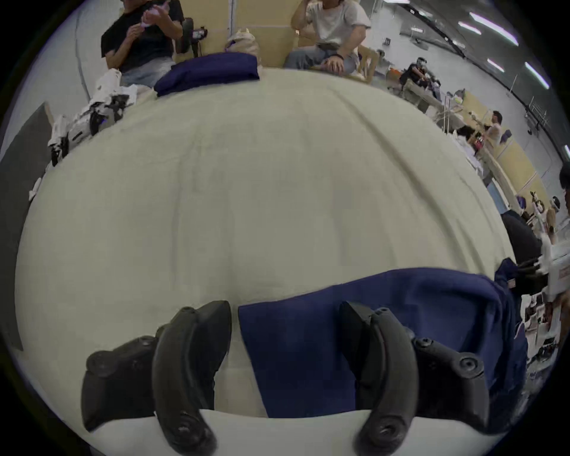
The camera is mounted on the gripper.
Need to know if the spot at pixel <423, 153> is further from the camera than the spot at pixel <292, 298>. True or false?
true
Need to know if the spot at pixel <150, 325> is further from the camera than the spot at pixel <343, 106>. True or false?
false
Need to know if the spot at pixel <172, 102> is further from the camera than the spot at pixel <237, 235>. True or false?
true
